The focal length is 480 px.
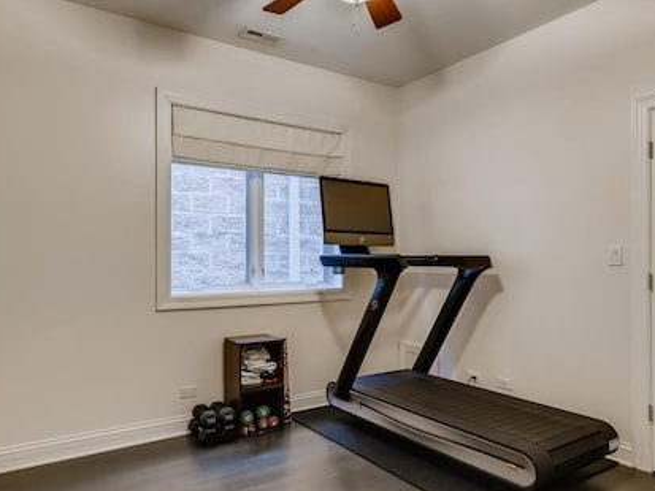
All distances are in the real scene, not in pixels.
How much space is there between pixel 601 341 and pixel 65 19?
152 inches

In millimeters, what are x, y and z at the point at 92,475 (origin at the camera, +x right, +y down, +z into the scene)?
(-1322, 1300, 2630)

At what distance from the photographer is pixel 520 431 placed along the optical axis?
2.58 m

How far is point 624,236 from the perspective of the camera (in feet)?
9.62

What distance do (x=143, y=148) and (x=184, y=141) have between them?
0.29 metres

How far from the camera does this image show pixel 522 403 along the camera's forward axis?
10.2 ft

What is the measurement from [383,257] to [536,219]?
110 centimetres

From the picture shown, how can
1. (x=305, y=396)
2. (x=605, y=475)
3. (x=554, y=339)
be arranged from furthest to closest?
(x=305, y=396) > (x=554, y=339) > (x=605, y=475)

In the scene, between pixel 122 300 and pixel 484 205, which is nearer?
pixel 122 300

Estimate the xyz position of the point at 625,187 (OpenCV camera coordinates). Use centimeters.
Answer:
(176, -34, 293)

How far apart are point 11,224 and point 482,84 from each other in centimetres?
338

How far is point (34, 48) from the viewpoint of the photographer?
2854mm

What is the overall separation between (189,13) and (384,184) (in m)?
2.00

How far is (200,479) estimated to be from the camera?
2.61 meters

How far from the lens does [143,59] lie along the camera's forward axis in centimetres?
323

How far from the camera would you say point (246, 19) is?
10.6 feet

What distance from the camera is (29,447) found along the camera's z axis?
8.96ft

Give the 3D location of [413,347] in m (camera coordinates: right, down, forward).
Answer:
(0.75, 0.91, 4.26)

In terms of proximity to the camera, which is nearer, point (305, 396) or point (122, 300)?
point (122, 300)

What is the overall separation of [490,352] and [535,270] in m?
0.71

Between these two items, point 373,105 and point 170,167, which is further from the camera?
point 373,105

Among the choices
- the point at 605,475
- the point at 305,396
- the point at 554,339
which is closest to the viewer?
the point at 605,475

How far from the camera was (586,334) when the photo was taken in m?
3.09
